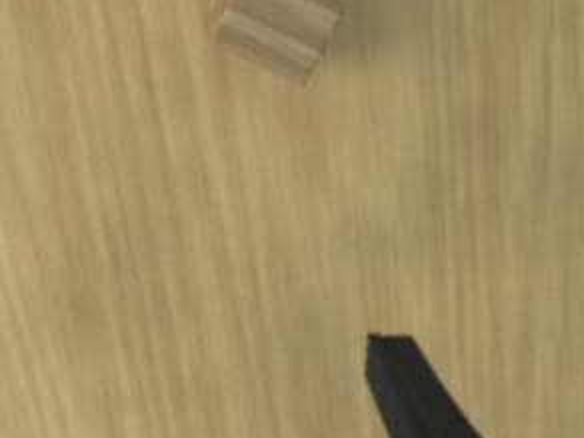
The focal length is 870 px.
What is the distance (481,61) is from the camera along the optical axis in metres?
0.27

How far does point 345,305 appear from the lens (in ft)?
0.97

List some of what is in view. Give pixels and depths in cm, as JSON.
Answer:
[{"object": "block", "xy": [271, 19], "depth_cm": 22.3}]

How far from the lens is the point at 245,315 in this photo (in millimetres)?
291

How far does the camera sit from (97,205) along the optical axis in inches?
10.55

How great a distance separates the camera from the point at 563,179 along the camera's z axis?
0.29 metres

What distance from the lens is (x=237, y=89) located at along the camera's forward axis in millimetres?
262

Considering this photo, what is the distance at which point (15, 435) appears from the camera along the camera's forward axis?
0.962ft
